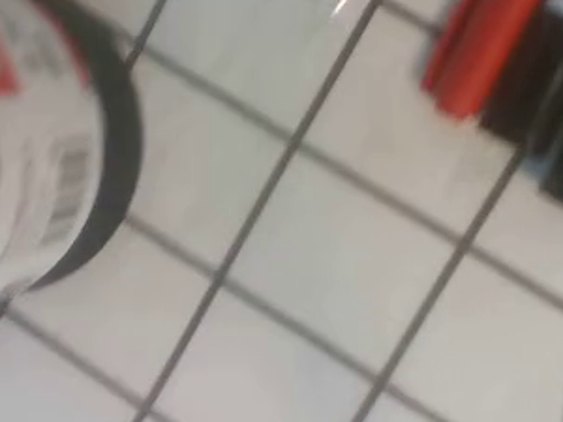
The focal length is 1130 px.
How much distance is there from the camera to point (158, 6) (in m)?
0.288

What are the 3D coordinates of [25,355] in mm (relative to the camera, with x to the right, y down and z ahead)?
(-69, 39, 308)

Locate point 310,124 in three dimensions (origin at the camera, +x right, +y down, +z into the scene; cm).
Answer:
(0.7, -2.2, 28.1)

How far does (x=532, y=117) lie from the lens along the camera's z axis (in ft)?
0.846

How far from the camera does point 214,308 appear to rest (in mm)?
293

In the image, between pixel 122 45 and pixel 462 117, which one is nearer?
pixel 462 117

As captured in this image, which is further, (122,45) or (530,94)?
(122,45)

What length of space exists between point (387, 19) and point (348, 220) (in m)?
0.050

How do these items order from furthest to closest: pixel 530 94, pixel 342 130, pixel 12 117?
pixel 342 130 → pixel 530 94 → pixel 12 117

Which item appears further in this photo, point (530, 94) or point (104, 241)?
point (104, 241)

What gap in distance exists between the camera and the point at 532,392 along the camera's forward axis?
0.275 meters

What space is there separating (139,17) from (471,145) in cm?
9.1

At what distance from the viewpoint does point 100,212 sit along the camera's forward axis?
276 millimetres

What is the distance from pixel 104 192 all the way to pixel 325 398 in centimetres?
7.6

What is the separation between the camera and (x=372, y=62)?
27.6 cm

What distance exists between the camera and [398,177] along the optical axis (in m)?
0.277

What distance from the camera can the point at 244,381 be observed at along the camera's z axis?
0.961 ft

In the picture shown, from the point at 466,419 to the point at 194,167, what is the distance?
3.60 inches

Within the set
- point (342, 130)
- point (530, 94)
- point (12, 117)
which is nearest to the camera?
point (12, 117)

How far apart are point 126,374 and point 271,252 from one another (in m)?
0.052

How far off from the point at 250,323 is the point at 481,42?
0.302ft

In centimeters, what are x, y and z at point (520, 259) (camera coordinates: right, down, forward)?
(5.7, 1.1, 27.2)

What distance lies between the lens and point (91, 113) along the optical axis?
262mm
